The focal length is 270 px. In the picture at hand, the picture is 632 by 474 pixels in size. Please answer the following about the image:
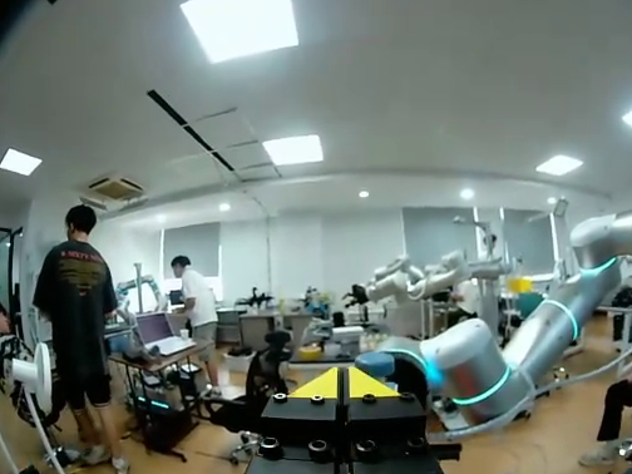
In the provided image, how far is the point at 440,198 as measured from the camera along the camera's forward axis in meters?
4.376

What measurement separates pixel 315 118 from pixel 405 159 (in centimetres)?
144.6

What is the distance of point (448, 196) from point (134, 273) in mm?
6232

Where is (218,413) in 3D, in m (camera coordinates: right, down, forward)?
(-0.611, 1.018, 1.256)

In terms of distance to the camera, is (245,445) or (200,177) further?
(200,177)

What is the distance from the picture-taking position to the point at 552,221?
163.13 inches

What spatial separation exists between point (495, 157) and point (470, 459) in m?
3.357

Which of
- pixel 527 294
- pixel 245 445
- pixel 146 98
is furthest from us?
pixel 527 294

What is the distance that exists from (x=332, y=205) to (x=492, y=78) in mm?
3542

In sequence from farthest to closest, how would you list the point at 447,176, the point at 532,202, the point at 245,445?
1. the point at 532,202
2. the point at 447,176
3. the point at 245,445

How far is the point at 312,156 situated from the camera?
118.16 inches

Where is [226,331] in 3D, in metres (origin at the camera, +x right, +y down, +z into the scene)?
(-1.724, 1.732, 4.601)

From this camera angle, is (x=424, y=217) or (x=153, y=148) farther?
(x=424, y=217)

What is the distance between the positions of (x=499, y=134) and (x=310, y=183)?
255.6 cm

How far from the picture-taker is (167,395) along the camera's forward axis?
1.725 meters

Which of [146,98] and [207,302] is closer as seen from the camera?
[146,98]

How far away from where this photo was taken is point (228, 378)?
280.1 centimetres

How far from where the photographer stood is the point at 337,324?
6.520 feet

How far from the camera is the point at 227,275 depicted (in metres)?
4.887

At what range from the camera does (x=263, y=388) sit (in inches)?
56.60

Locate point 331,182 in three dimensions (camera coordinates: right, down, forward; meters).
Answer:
(0.213, -0.774, 3.716)

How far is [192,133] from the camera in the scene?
7.502 ft

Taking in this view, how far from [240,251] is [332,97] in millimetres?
3634
